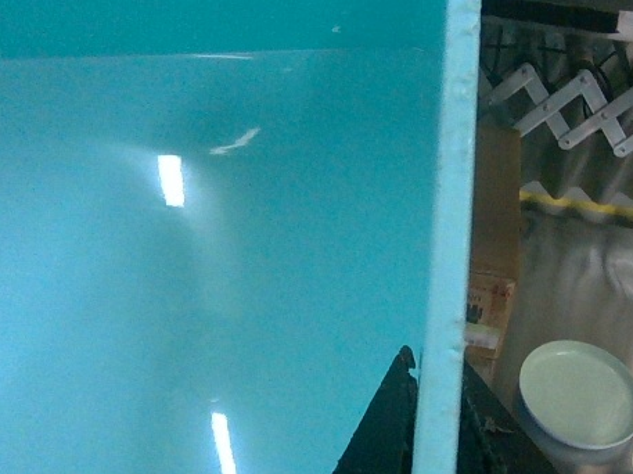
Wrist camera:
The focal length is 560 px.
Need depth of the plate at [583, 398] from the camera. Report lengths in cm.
Roughly 84.6 centimetres.
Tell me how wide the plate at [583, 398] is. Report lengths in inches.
Roughly 7.4 inches.
